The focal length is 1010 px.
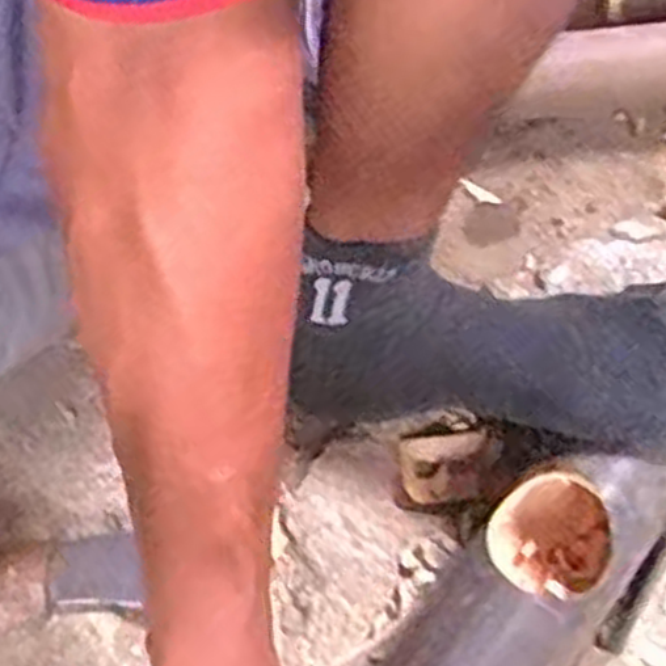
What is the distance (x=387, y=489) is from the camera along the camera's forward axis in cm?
57.6

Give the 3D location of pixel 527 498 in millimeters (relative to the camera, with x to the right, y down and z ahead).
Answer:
(97, 81, 527)

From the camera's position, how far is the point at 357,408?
1.909 feet

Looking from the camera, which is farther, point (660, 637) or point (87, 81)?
point (660, 637)

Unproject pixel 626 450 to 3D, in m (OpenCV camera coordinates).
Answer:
(0.138, 0.054, 0.496)

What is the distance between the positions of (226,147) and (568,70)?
1.215 ft

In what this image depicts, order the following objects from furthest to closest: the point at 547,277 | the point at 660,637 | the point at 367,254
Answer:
the point at 547,277 > the point at 660,637 > the point at 367,254

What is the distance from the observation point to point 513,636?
46.6cm

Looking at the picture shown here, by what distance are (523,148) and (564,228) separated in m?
0.07

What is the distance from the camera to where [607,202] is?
0.64 m

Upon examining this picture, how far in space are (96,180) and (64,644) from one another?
0.32m

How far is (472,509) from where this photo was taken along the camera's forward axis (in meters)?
0.57

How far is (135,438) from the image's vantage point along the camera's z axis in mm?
338

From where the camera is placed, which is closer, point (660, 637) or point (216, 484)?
point (216, 484)

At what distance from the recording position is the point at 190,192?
31.4 cm

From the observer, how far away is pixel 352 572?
1.840ft

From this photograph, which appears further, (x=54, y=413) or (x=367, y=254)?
(x=54, y=413)

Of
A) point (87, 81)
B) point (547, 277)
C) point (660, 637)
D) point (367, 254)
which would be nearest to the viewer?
point (87, 81)

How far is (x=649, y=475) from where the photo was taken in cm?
49.0

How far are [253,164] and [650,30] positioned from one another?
0.43 metres

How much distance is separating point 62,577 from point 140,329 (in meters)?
0.28

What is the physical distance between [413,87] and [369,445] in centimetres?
22.5

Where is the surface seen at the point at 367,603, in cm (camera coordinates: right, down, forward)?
(1.8, 13.9, 55.3)
